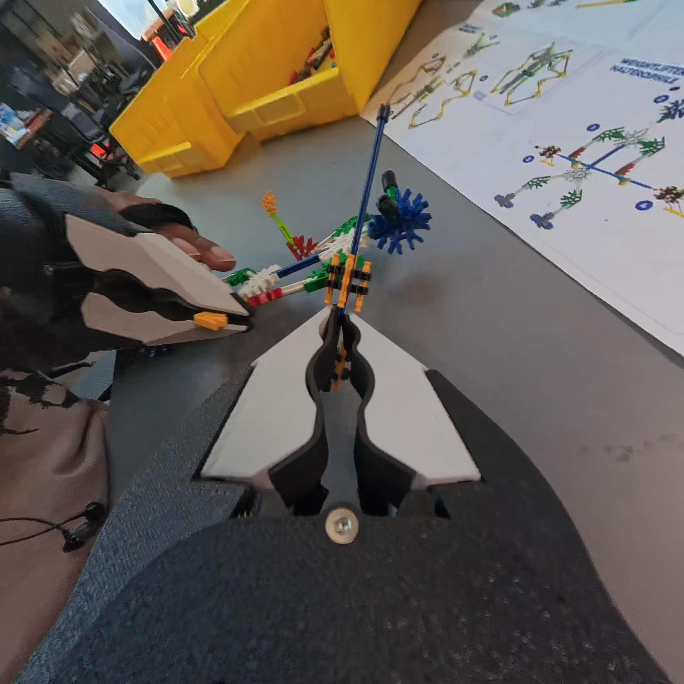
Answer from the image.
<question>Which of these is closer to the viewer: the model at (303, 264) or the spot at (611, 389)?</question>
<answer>the spot at (611, 389)</answer>
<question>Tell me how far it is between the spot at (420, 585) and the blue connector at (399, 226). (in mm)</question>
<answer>approximately 164 millimetres</answer>
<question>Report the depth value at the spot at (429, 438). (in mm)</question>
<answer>approximately 72 millimetres</answer>
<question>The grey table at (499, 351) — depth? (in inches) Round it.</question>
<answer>approximately 6 inches</answer>
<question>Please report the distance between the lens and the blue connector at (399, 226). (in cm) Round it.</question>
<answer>approximately 17 centimetres</answer>
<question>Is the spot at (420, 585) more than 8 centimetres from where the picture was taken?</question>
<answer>no</answer>
